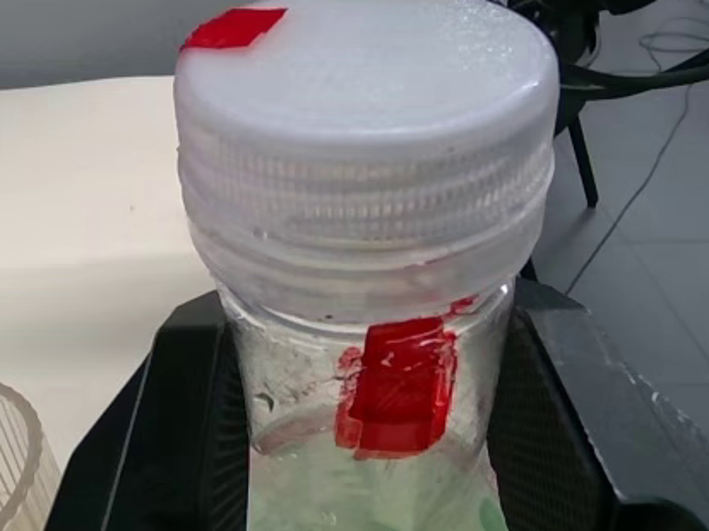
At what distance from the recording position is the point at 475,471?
87mm

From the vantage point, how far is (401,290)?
0.06 meters

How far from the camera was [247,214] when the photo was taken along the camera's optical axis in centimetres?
6.0

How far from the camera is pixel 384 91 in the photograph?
0.196ft

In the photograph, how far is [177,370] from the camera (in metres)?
0.07

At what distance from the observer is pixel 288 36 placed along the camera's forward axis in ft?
0.23

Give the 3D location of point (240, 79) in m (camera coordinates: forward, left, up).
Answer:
(0.062, 0.011, 0.017)

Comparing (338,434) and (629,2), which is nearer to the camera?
(338,434)

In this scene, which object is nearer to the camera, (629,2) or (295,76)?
(295,76)

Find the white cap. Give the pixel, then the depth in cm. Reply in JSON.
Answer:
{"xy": [365, 108], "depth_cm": 5.7}

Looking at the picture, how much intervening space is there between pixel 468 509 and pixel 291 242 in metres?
0.05

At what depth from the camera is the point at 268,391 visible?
0.07m

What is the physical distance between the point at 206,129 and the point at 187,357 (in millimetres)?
25

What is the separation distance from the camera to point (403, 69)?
63mm

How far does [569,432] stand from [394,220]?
25mm

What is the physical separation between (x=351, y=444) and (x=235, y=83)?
1.58 inches

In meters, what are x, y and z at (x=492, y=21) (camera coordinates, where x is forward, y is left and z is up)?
(0.072, -0.014, 0.026)

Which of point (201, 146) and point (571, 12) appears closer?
point (201, 146)
